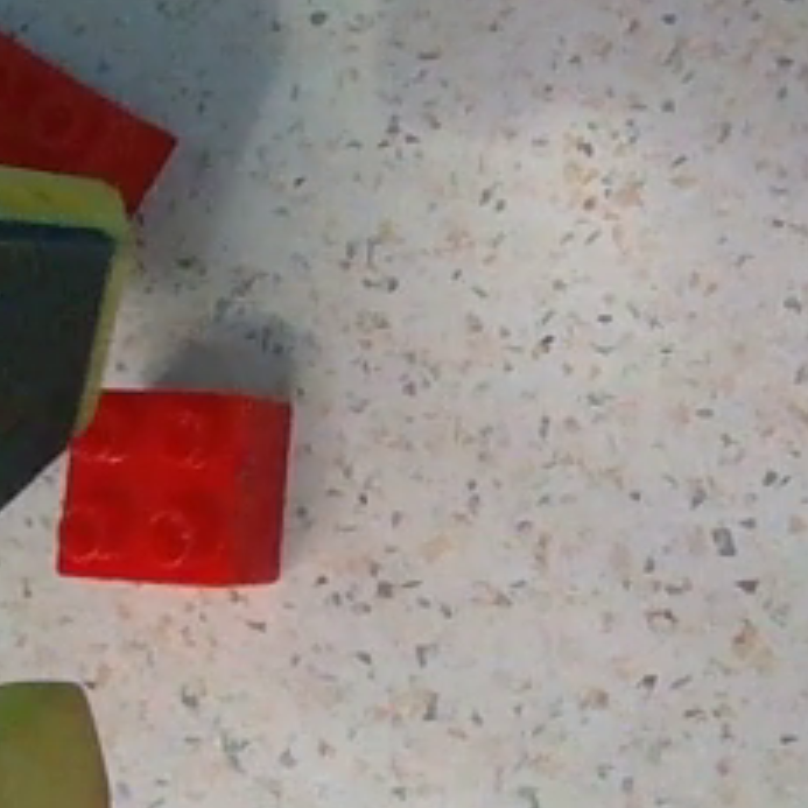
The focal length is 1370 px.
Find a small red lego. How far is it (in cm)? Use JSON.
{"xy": [176, 484], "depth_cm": 22.5}
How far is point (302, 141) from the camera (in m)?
0.25
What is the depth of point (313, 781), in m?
0.23
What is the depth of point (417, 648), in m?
0.23
